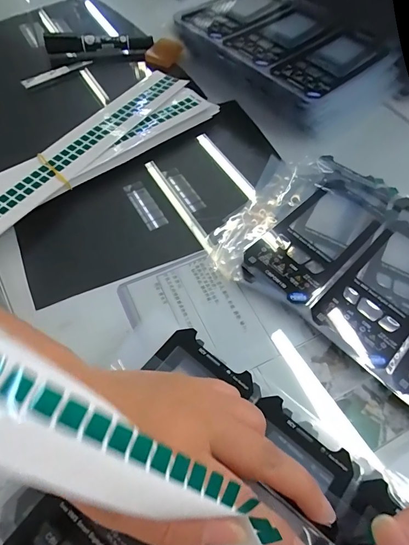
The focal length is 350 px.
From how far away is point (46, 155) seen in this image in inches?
14.46

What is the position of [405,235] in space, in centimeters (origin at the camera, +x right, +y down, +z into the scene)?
(19.3, -3.5, 33.5)

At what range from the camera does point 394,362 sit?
26.9 cm

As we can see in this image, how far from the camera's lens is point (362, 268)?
0.314 m

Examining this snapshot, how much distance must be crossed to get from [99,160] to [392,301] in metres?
0.311

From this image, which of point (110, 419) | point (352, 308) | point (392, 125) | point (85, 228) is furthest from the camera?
point (392, 125)

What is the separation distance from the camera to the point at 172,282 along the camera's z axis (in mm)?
316

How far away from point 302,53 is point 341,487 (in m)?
0.431

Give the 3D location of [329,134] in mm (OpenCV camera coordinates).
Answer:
(145, -160, 407)

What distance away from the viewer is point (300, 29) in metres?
0.434

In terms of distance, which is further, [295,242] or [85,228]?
[85,228]

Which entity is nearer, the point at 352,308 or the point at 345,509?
the point at 345,509

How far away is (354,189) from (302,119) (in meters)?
0.105

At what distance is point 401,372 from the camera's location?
265 mm

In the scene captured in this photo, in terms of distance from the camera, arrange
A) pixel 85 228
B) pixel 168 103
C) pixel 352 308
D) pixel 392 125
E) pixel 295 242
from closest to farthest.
pixel 352 308
pixel 295 242
pixel 85 228
pixel 168 103
pixel 392 125

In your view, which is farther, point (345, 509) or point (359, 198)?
point (359, 198)

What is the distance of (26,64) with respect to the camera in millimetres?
697

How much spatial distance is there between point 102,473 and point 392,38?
529 mm

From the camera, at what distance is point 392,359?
0.270m

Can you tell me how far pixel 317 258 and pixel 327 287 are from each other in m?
0.029

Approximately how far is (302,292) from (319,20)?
373 millimetres

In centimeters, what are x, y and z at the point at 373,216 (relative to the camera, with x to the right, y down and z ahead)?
(16.6, -5.5, 34.5)

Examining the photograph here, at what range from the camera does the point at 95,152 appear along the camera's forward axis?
0.371 m
